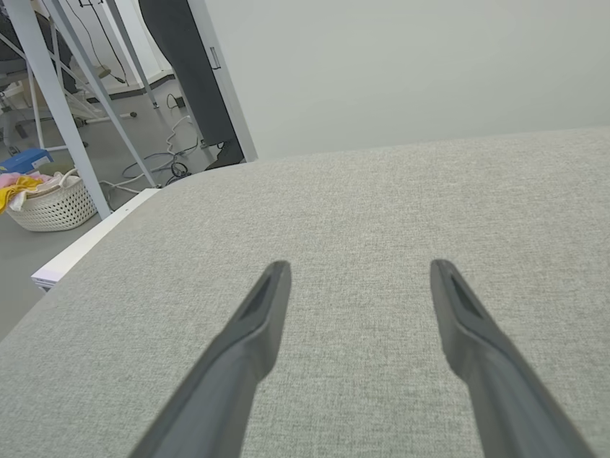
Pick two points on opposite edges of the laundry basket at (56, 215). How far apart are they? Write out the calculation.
Physical size ≈ 13.6 cm
Endpoints: (42, 193), (64, 229)
Apparent size = √((64 − 42)² + (229 − 193)²) = 42 px
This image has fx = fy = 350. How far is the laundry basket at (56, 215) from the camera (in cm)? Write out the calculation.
Distance from the camera = focal length × physical size / apparent size = 350 × 13.6 / 42 = 113.3 cm
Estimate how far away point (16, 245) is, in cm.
126.0
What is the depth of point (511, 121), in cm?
59.7
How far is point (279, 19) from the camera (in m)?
0.550
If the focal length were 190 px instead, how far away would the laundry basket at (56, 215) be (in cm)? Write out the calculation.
Distance from the camera = focal length × physical size / apparent size = 190 × 13.6 / 42 = 61.5 cm
